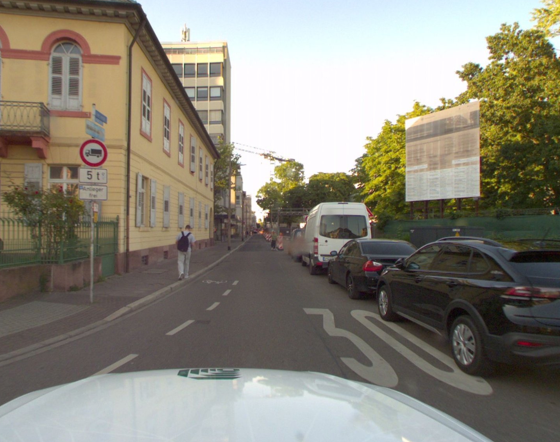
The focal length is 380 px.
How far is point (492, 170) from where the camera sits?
35.2 meters

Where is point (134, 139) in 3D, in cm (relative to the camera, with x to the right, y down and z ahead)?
(-551, -304, 1346)

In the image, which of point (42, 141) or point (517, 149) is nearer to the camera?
point (42, 141)

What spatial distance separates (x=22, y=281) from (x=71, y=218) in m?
2.03

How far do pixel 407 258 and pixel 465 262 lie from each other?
167 centimetres

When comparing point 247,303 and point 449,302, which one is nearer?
point 449,302

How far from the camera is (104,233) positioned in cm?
1131

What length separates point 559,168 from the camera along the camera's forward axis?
32216 millimetres

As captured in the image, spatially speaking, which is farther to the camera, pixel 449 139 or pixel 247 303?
pixel 449 139

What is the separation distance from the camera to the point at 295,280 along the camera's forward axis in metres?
12.1

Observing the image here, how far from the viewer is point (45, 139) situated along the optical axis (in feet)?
35.7

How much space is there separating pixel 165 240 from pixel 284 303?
11.6 metres

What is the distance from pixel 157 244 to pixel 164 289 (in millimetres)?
7878

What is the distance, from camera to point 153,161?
1575 cm

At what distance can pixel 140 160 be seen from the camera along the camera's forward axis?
14026 millimetres

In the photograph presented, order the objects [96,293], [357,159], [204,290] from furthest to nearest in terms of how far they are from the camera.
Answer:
[357,159] → [204,290] → [96,293]

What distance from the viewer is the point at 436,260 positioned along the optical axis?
5.77m

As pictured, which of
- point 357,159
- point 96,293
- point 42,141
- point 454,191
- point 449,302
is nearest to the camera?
point 449,302

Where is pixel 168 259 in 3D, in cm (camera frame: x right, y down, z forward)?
(-560, 189, 1797)

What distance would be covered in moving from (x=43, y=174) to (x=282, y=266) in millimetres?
9884

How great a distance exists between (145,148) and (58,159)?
3.89 metres

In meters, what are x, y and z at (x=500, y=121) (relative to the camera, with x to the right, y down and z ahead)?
(16.20, -7.51, 33.23)

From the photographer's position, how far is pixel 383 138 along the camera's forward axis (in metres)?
52.1
